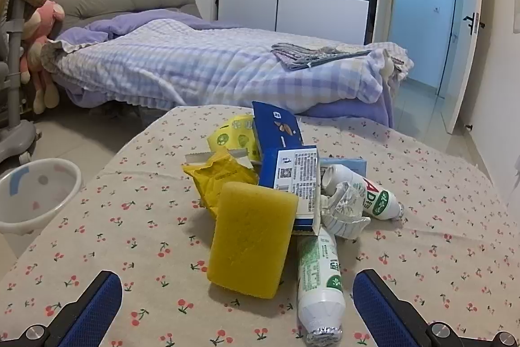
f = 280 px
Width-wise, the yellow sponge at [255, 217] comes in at 0.059 meters.
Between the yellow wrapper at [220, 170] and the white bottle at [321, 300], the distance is 0.163 meters.
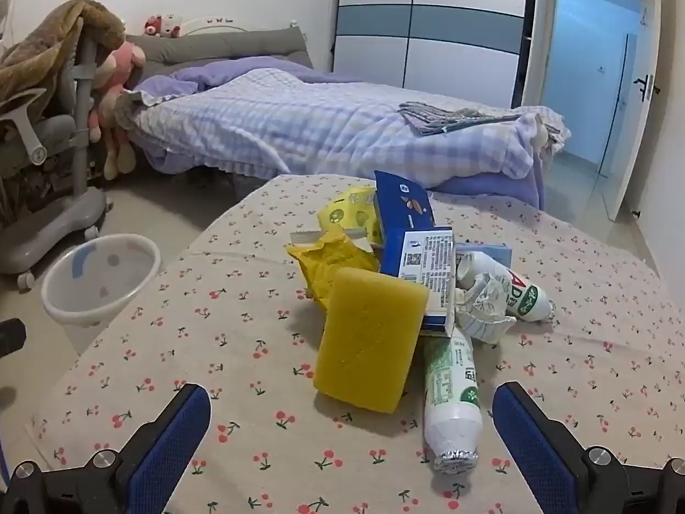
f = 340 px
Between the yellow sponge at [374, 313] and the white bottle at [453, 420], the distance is 0.083 meters.
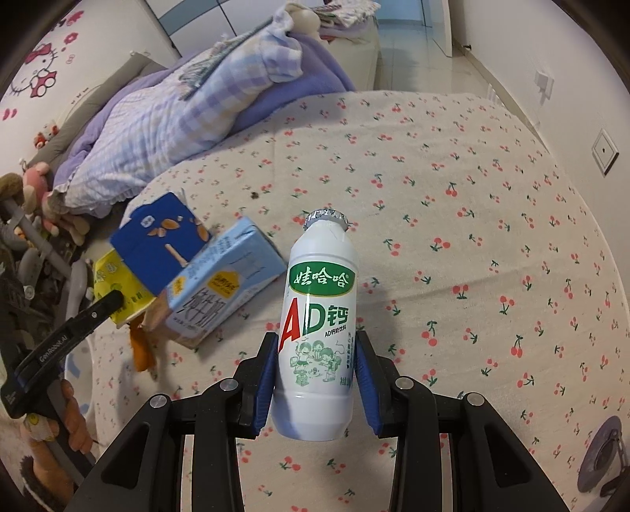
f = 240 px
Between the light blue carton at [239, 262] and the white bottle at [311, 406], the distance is 0.119 meters.
